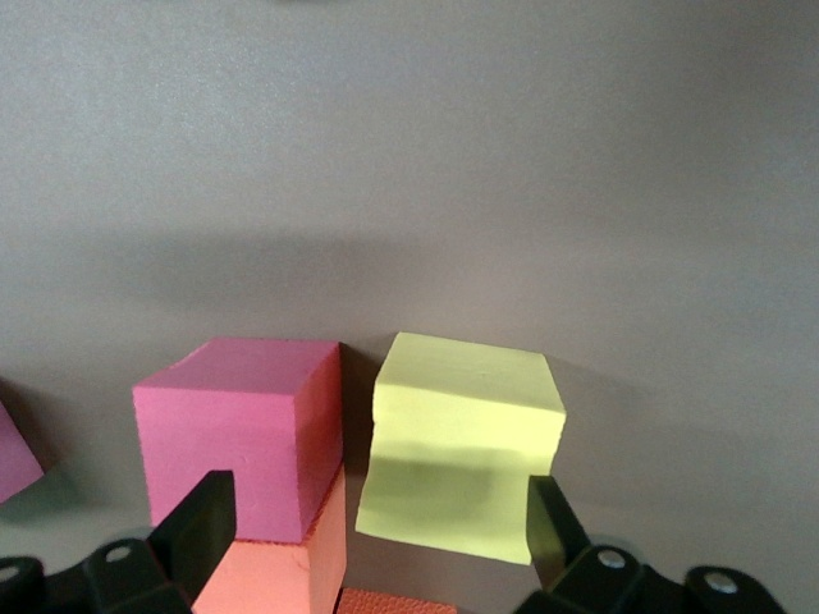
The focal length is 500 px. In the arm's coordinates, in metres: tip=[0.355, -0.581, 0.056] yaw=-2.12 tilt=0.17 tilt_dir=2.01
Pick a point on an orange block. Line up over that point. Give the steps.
Orange block: pixel (275, 568)
Spot straight below the gripper: (385, 487)
Error right in the picture ≈ -0.043 m
Error up in the picture ≈ -0.036 m
Picture right, in the arm's axes = (cos(yaw), sin(yaw)) = (cos(-2.12), sin(-2.12)) = (-0.522, -0.853)
Picture up, in the arm's axes = (-sin(yaw), cos(yaw)) = (0.853, -0.522)
Move = error right × picture right + error up × picture up = -0.043 × (-0.522, -0.853) + (-0.036) × (0.853, -0.522) = (-0.008, 0.055) m
Goal = tip + move = (0.355, -0.581) + (-0.008, 0.055) = (0.347, -0.526) m
Distance to move = √((-0.008)² + 0.055²) = 0.056 m
Lined up already (within 0.02 m)? 0.056 ≥ 0.02, so no
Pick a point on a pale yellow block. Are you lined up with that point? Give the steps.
Pale yellow block: pixel (461, 441)
Spot straight below the gripper: (385, 487)
Error right in the picture ≈ 0.026 m
Error up in the picture ≈ 0.019 m
Picture right, in the arm's axes = (cos(yaw), sin(yaw)) = (cos(-2.12), sin(-2.12)) = (-0.522, -0.853)
Picture up, in the arm's axes = (-sin(yaw), cos(yaw)) = (0.853, -0.522)
Move = error right × picture right + error up × picture up = 0.026 × (-0.522, -0.853) + 0.019 × (0.853, -0.522) = (0.003, -0.032) m
Goal = tip + move = (0.355, -0.581) + (0.003, -0.032) = (0.358, -0.613) m
Distance to move = √(0.003² + (-0.032)²) = 0.032 m
Lined up (within 0.02 m)? 0.032 ≥ 0.02, so no
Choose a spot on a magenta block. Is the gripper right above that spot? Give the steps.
Magenta block: pixel (245, 429)
Spot straight below the gripper: (385, 487)
Error right in the picture ≈ -0.048 m
Error up in the picture ≈ 0.021 m
Picture right, in the arm's axes = (cos(yaw), sin(yaw)) = (cos(-2.12), sin(-2.12)) = (-0.522, -0.853)
Picture up, in the arm's axes = (-sin(yaw), cos(yaw)) = (0.853, -0.522)
Move = error right × picture right + error up × picture up = -0.048 × (-0.522, -0.853) + 0.021 × (0.853, -0.522) = (0.043, 0.030) m
Goal = tip + move = (0.355, -0.581) + (0.043, 0.030) = (0.398, -0.551) m
Distance to move = √(0.043² + 0.030²) = 0.052 m
Lined up (within 0.02 m)? 0.052 ≥ 0.02, so no
